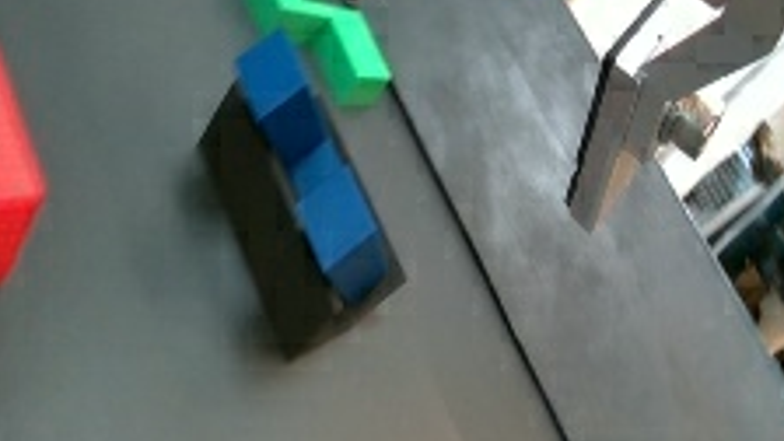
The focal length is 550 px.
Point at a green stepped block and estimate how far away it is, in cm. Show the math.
Position in the image: (355, 71)
Edges: (323, 73), (376, 47)
Apparent span = √((376 - 323)² + (73 - 47)²) = 59 px
Physical span ≈ 5.1 cm
Distance from the camera = focal length · physical span / apparent span = 550 · 5.1 / 59 = 47.5 cm
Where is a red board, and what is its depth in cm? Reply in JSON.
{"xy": [19, 176], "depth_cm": 20.1}
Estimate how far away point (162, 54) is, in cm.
35.5
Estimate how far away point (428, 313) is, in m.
0.43
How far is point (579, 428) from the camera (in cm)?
48.0
